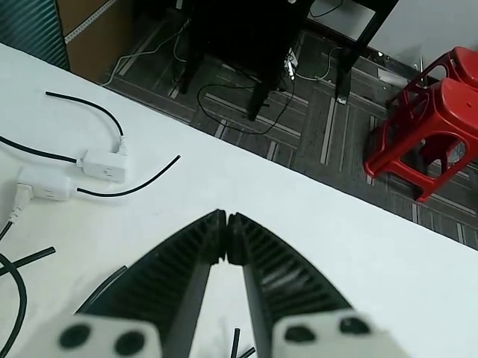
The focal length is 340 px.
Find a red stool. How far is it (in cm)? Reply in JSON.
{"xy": [442, 118], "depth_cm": 136.1}
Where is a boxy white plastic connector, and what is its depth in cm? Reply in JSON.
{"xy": [105, 165], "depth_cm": 37.9}
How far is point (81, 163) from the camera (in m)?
0.381
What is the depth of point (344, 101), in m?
1.874
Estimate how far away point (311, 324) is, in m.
0.081
